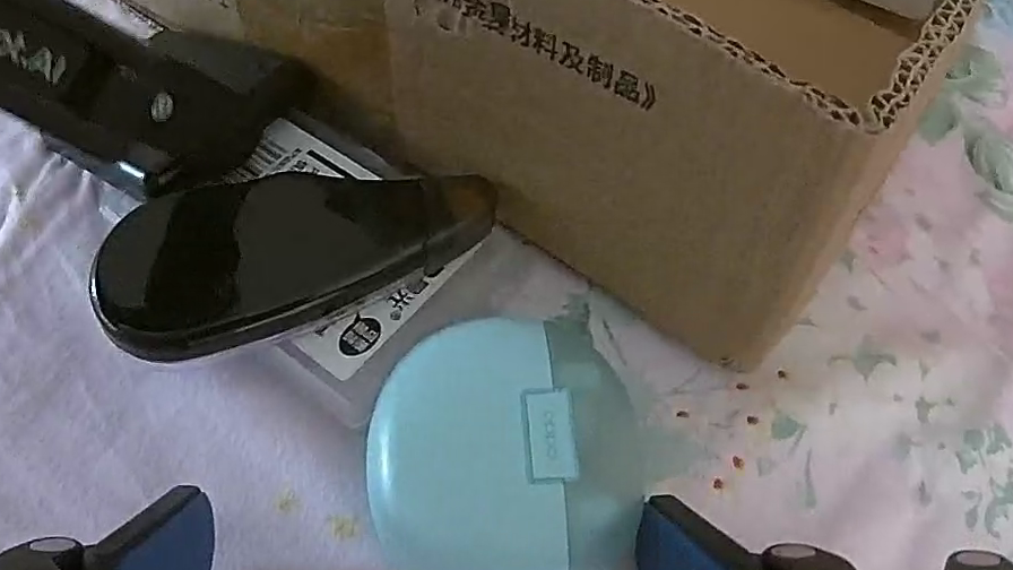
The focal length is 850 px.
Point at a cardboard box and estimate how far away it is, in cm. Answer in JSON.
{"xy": [684, 119], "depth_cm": 13.0}
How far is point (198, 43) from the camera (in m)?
0.209
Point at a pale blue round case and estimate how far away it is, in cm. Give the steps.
Location: (502, 435)
Edges: (367, 481), (639, 457)
Span in the image = sqrt((639 - 367)^2 + (481 - 457)^2) = 273 px
Physical span: about 4.4 cm
Distance = focal length * physical span / span in the image = 850 * 4.4 / 273 = 13.7 cm
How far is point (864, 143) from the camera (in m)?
0.109
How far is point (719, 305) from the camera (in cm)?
15.5
